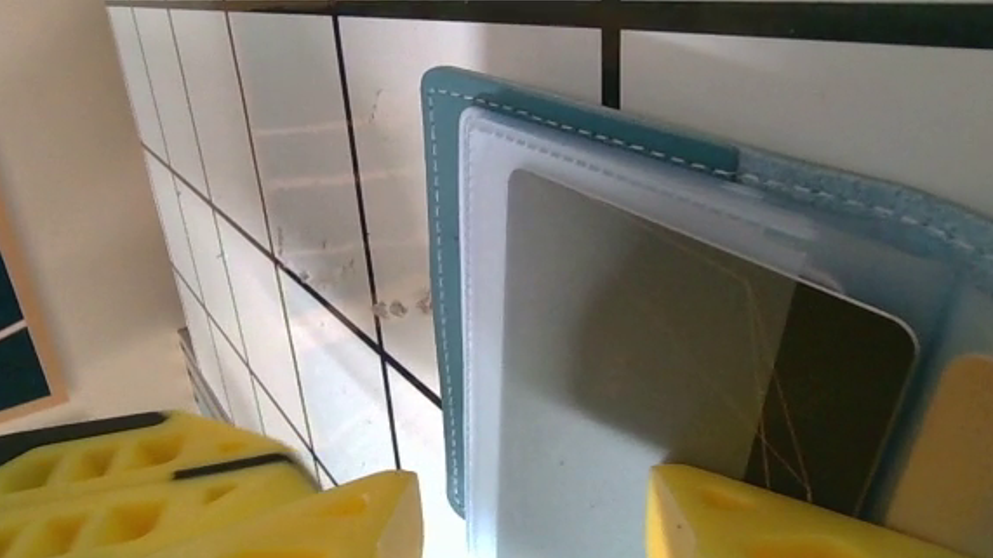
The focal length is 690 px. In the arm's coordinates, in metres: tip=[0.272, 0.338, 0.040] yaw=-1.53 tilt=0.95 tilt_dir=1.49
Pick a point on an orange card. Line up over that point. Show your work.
Orange card: at (988, 452)
Where the gripper would land: (604, 467)
Gap right in the image ~ 0.042 m
Gap up in the image ~ 0.022 m
Image right, in the arm's axes = (cos(yaw), sin(yaw)) = (cos(-1.53), sin(-1.53)) = (0.041, -0.999)
Image up, in the arm's axes = (-sin(yaw), cos(yaw)) = (0.999, 0.041)
Move = gap right * image right + gap up * image up = 0.042 * (0.041, -0.999) + 0.022 * (0.999, 0.041) = (0.024, -0.041) m
Target = tip + move = (0.272, 0.338) + (0.024, -0.041) = (0.296, 0.297) m
Length of the move = sqrt(0.024**2 + (-0.041)**2) = 0.048 m
Lined up to begin with (within 0.02 m)? 0.048 >= 0.02, so no
